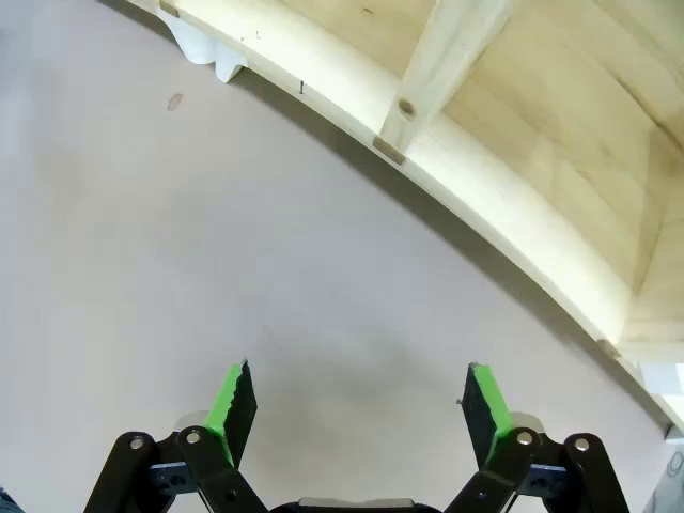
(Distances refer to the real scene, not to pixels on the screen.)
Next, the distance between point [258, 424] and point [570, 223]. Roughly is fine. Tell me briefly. Close to 0.24 metres.
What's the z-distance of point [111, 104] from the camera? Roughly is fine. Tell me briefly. Approximately 0.26 metres.
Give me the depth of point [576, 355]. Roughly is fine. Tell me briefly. Maybe 0.27 metres.
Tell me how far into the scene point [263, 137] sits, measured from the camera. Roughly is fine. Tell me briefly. About 0.27 metres from the camera.
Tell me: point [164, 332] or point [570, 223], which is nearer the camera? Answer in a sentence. Point [570, 223] sits closer.
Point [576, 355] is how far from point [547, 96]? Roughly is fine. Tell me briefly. Roughly 0.20 metres.
